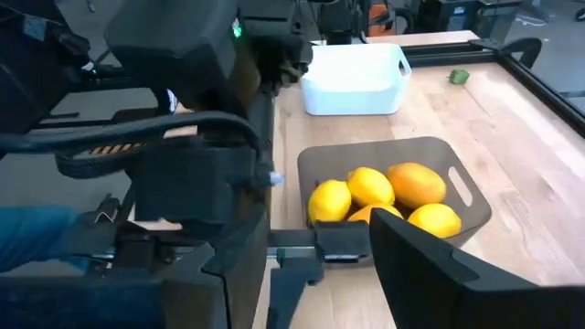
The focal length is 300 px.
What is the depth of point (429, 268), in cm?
6.8
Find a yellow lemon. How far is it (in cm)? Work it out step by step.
Location: (330, 200)
Endpoints: (309, 201), (350, 201)
Span in pixels = 350 − 309 = 41 px
True span ≈ 5.2 cm
Depth = focal length × true span ÷ span in pixels = 300 × 5.2 ÷ 41 = 38.0 cm
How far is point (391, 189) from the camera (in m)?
0.377
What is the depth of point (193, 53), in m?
0.127
